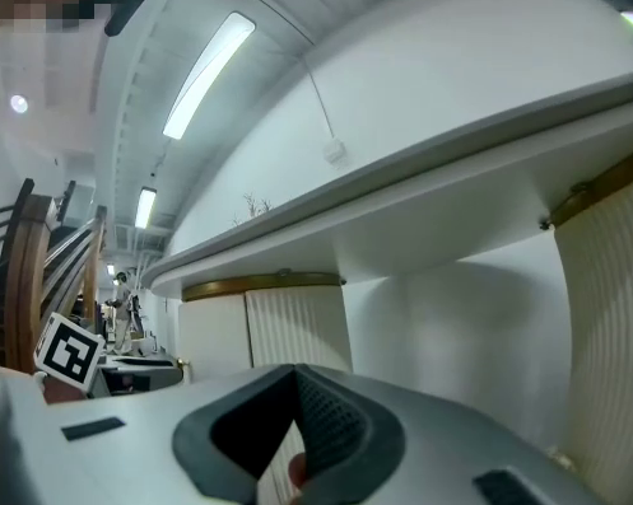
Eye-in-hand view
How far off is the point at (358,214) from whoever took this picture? 15.4 centimeters.
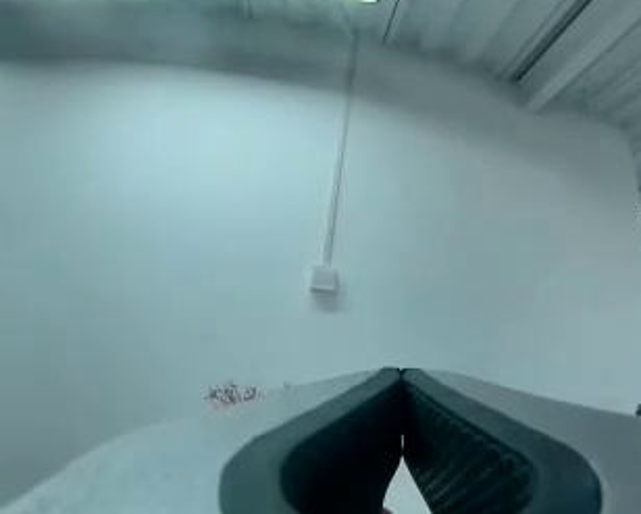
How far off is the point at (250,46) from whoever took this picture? 136.2 centimeters.
